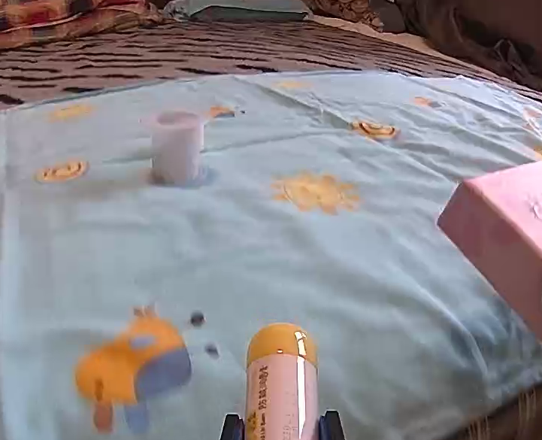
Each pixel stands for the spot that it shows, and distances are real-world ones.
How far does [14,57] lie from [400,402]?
1.371m

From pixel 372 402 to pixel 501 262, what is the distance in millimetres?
75

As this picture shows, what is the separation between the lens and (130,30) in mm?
1388

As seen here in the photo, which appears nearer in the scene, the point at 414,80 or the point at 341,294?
the point at 341,294

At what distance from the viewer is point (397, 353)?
7.37 inches

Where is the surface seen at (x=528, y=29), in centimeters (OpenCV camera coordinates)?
(77.5, -63.1, 119.5)

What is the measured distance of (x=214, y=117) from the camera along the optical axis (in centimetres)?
46.5

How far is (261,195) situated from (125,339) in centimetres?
14.9

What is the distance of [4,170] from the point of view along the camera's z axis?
350 mm

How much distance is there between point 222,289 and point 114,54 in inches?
36.08

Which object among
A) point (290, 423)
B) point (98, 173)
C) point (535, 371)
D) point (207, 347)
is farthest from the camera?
point (98, 173)

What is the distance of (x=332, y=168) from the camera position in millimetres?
354

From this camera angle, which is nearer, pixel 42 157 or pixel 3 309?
pixel 3 309

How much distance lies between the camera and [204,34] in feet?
3.943

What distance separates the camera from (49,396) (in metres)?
0.150

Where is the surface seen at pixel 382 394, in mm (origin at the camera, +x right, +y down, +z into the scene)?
(45, 69, 174)

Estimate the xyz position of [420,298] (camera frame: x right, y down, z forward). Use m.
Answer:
(0.072, 0.036, 0.213)

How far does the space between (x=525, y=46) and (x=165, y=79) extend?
115.6cm

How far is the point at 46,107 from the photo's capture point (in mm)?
538

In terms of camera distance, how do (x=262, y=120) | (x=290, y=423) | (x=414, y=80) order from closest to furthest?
(x=290, y=423), (x=262, y=120), (x=414, y=80)

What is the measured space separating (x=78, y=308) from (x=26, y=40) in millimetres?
1447

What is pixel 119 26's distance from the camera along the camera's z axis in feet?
4.597

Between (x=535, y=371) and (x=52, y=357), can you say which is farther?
(x=535, y=371)
